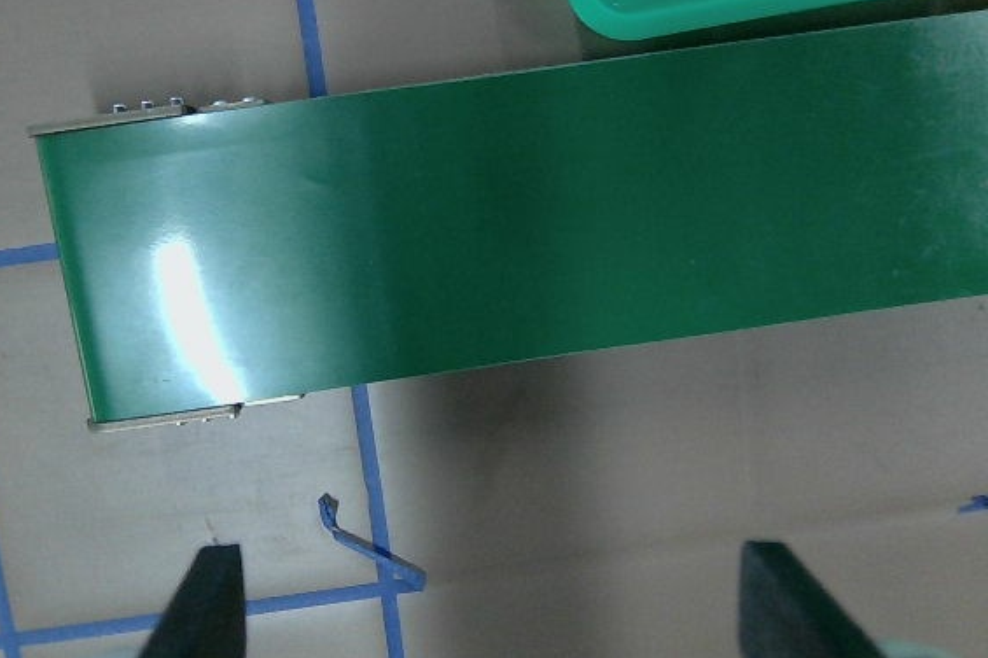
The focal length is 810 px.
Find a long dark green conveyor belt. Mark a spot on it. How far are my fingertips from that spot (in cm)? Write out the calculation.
Where the fingertips would meet: pixel (495, 551), depth ~ 16.0 cm
Long dark green conveyor belt: pixel (469, 223), depth ~ 41.3 cm
Ahead = object depth - fingertip depth = 41.3 - 16.0 = 25.3 cm
Right of the fingertips ~ 0.5 cm
Down from the fingertips ~ -7.6 cm
Distance = sqrt(ahead**2 + right**2 + down**2) = sqrt(25.3**2 + 0.5**2 + (-7.6)**2) = 26.4 cm
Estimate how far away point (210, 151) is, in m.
0.405
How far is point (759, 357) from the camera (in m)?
0.504
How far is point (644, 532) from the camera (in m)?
0.515
